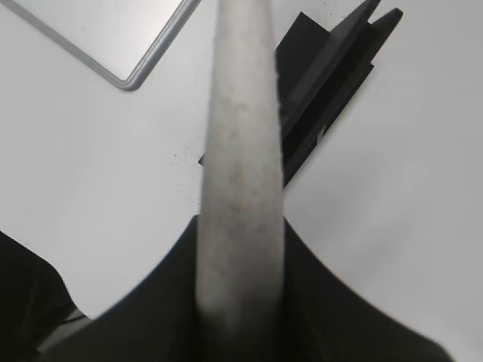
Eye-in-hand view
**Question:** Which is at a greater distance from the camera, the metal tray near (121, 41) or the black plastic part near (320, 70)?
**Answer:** the metal tray

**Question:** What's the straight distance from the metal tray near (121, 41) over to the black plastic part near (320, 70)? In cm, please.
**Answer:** 18.0cm

